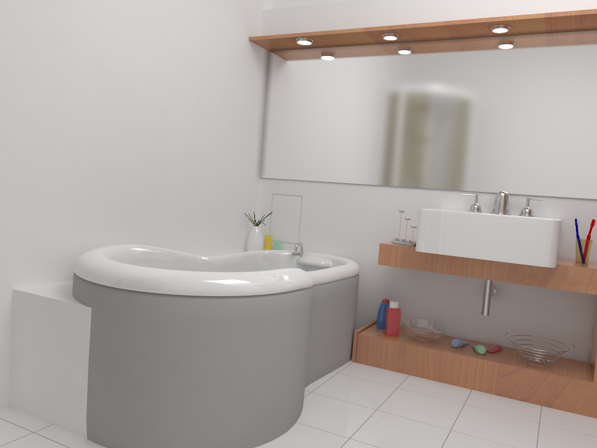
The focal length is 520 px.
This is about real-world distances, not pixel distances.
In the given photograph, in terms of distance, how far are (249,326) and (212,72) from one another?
1796 millimetres

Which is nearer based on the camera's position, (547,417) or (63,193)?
(63,193)

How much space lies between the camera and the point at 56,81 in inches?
85.7

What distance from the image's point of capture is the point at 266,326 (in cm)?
191

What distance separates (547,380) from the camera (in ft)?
8.36

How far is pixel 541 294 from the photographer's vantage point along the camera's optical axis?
2876 mm

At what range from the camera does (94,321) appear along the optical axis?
6.15 ft

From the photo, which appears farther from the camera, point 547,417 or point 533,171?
point 533,171

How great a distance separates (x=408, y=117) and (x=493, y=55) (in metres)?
0.58

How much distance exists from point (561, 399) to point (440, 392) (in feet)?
1.87

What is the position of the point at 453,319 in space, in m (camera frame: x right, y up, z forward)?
(0.93, -0.57, 3.10)

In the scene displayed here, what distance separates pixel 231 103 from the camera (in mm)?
3293

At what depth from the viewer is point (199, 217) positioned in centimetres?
312

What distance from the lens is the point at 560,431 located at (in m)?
2.28

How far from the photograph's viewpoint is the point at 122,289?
71.7 inches

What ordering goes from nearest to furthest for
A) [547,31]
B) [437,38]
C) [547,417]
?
[547,417]
[547,31]
[437,38]

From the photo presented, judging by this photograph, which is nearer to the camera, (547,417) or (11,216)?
(11,216)

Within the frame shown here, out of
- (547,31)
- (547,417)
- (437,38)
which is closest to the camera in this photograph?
(547,417)

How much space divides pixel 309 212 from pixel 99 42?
170 cm

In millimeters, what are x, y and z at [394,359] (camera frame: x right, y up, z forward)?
(541, -760, 2899)

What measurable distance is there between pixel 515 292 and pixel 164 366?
2049 millimetres

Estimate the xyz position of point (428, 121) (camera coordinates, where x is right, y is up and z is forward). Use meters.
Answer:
(0.79, 0.62, 3.13)

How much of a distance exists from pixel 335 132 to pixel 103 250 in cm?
176
